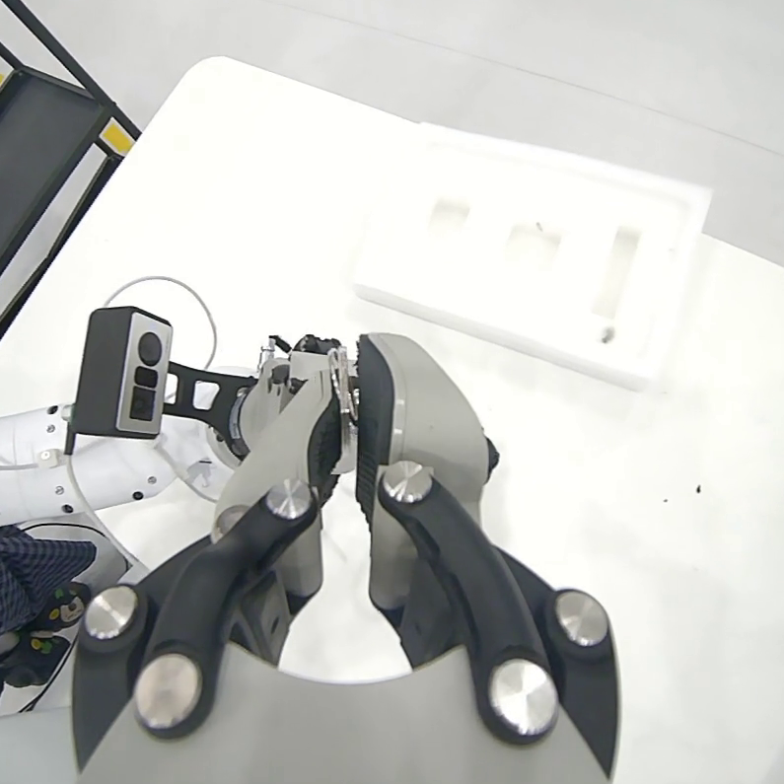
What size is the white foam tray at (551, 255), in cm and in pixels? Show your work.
Actual span ≈ 31.1 cm
Edges: (384, 202), (683, 292)
Apparent span = √((683 - 384)² + (292 - 202)²) = 312 px
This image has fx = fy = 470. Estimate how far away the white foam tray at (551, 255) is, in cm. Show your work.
Distance = focal length · actual span / apparent span = 470 · 31.1 / 312 = 46.8 cm
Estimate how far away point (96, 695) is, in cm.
6.1
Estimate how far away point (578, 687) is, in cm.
6.1
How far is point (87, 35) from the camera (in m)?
1.594
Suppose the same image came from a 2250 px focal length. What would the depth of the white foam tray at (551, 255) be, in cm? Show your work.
Distance = focal length · actual span / apparent span = 2250 · 31.1 / 312 = 224.3 cm
